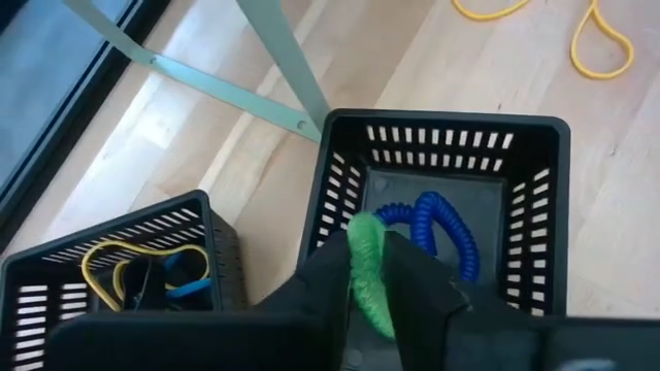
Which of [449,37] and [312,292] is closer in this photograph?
[312,292]

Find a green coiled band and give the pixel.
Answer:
[366,270]

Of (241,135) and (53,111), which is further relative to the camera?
(53,111)

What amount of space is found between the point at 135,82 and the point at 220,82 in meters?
0.094

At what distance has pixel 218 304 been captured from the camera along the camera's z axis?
0.555 feet

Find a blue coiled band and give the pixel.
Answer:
(423, 224)

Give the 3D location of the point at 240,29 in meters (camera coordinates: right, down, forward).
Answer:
(-0.079, -0.137, 0.286)

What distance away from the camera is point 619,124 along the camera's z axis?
0.613ft

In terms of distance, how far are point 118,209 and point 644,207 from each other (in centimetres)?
35.3

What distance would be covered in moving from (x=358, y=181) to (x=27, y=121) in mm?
334

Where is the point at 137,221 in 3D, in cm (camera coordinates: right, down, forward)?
(-11.8, 1.9, 20.1)

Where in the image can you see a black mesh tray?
(536, 196)

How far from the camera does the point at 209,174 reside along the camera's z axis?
255mm

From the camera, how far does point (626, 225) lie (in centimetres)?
17.4

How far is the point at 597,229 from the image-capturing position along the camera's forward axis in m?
0.177

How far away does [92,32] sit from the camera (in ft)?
1.053

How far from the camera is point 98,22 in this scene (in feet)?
0.898

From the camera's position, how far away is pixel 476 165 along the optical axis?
18.5cm

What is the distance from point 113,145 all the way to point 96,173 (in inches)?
1.11

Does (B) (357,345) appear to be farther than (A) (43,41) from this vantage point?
No
